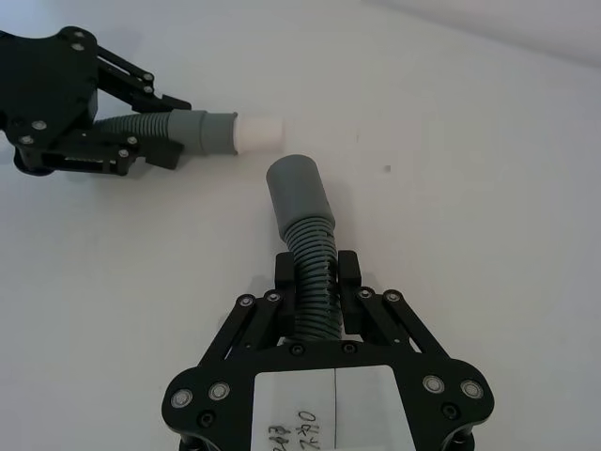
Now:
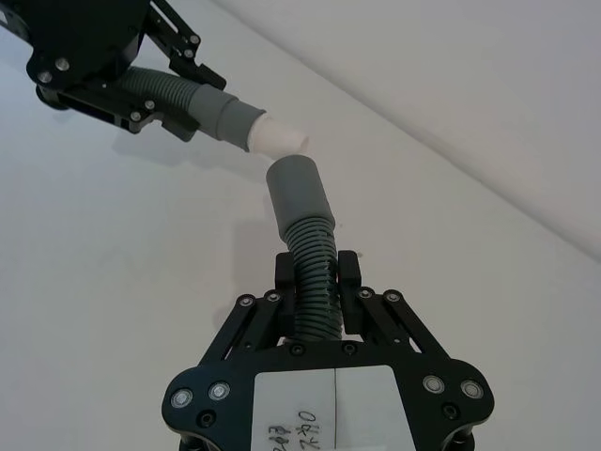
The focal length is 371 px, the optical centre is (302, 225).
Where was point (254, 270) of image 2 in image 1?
[241, 207]
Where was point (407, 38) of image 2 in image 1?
out of view
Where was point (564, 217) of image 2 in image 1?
out of view
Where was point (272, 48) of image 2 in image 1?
out of view
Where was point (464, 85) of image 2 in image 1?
out of view
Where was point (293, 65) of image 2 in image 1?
out of view
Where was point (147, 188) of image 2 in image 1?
hidden
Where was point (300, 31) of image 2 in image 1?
out of view
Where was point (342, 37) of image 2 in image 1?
out of view
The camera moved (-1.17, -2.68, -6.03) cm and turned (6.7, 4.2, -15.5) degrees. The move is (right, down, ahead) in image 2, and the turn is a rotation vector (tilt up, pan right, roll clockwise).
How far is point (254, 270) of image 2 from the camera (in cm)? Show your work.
Same point in image 1: (241, 207)
Lens distortion: small
With the camera's turn undone = (241, 207) rotated by (-6.7, -4.2, 15.5) degrees = (214, 230)
Disparity in x = 214 − 254 = -40 px
Pixels from centre = 214 − 302 = -88 px
Depth = (focal length × move right − pixels from centre × move ahead) / disparity = (371 × (-1.17) − (-88) × (-6.03)) / (-40) = (-434.07 − 530.64) / (-40) = -964.71 / (-40) = 24.1 cm
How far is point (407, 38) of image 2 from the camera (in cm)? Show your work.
Same point in image 1: out of view, so can't triangulate
Depth ≈ 31.6 cm
